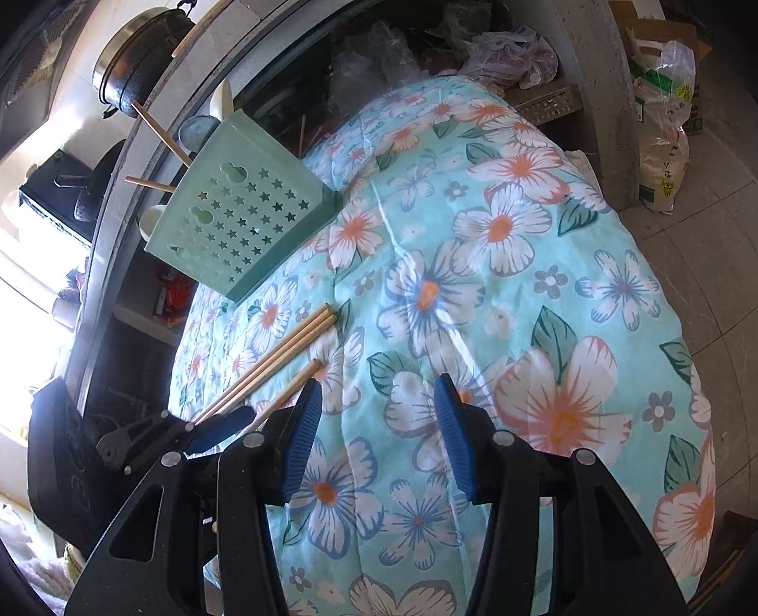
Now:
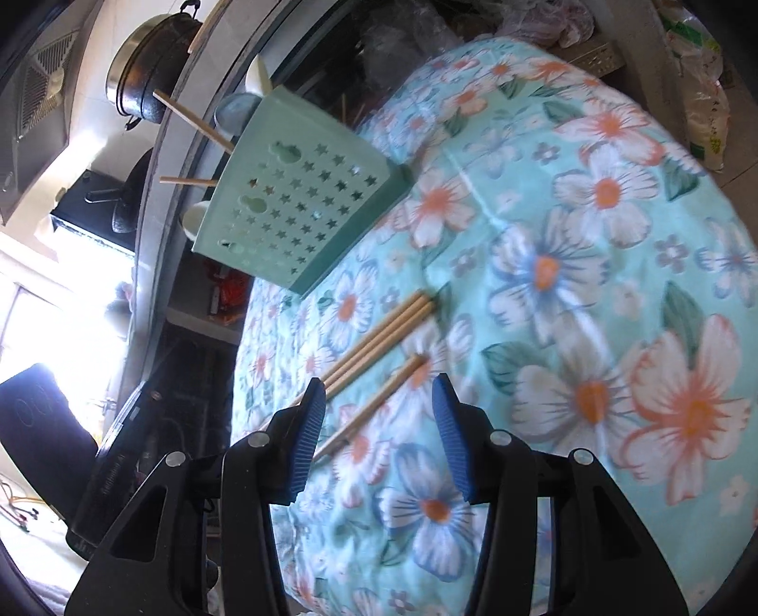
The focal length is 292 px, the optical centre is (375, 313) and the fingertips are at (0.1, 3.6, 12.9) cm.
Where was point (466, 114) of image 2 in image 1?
[398, 150]
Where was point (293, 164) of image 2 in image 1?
[239, 184]
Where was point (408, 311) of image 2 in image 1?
[315, 321]
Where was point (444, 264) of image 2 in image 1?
[349, 283]
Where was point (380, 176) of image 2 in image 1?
[312, 202]
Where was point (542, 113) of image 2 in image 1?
[463, 154]
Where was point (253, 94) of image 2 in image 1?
[213, 117]
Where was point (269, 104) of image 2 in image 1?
[226, 128]
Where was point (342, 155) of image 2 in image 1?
[281, 180]
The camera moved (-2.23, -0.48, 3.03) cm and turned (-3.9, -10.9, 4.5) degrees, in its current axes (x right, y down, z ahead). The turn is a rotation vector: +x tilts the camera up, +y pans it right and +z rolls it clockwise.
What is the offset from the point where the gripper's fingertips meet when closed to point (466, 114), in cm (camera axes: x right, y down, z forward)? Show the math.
Match in image 1: (398, 150)
Lens distortion: too large to triangulate
Estimated depth ≈ 19.0 cm
Right of the camera ≈ 7.4 cm
Down from the camera ≈ -16.3 cm
From the fingertips = (right, down, depth) - fingertips = (7.4, -16.3, 19.0) - (0.1, 3.6, 12.9) = (7.3, -19.9, 6.1) cm
Between the fingers? no
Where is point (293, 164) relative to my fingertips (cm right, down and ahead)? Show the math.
Match in image 1: (239, 184)
Lens distortion: large, but it mostly cancels out here
Corrected for the turn = (239, 184) rotated by (3.9, 10.9, -4.5) degrees = (289, 178)
Parallax in y = 178 - 164 = 14 px
Pixels from centre = 178 - 313 = -135 px
Depth = (focal length × move down - pixels from centre × move ahead) / parallax = (292 × (-0.48) - (-135) × 3.03) / 14 = (-140.16 - (-409.05)) / 14 = 268.89 / 14 = 19.2 cm
Right of the camera ≈ -6.1 cm
Down from the camera ≈ -11.1 cm
From the fingertips = (right, down, depth) - fingertips = (-6.1, -11.1, 19.2) - (0.1, 3.6, 12.9) = (-6.2, -14.7, 6.3) cm
Between the fingers? no
